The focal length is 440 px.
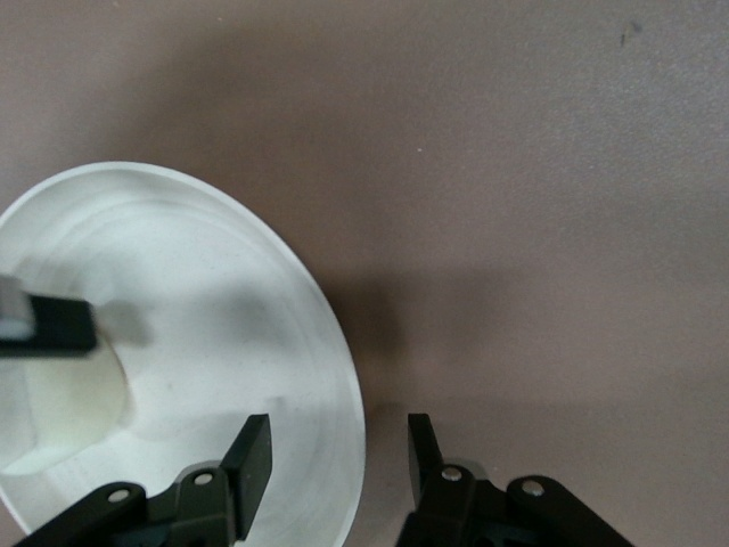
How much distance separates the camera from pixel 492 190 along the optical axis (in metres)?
0.148

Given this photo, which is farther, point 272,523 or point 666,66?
point 272,523

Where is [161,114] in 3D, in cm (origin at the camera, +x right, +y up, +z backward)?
(-8.4, 6.6, -17.9)

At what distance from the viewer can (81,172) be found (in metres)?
0.163

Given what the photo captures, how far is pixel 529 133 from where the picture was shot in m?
0.142

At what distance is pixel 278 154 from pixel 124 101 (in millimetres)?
75

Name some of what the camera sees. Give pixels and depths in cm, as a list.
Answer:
- bun (63,405): 17.4 cm
- plate (205,296): 18.4 cm

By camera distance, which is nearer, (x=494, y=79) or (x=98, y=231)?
(x=494, y=79)

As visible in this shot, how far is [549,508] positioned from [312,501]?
0.358ft

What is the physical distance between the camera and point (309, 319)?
0.171m

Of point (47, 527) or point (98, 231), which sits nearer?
point (47, 527)

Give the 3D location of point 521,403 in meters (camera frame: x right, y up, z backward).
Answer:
(0.054, -0.046, -0.156)

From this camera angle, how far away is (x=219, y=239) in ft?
0.583

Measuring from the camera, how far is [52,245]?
0.610ft

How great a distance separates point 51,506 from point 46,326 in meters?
0.110

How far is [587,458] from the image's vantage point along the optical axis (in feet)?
0.499

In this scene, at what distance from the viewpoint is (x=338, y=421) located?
0.563 feet

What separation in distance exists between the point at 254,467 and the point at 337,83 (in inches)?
5.23
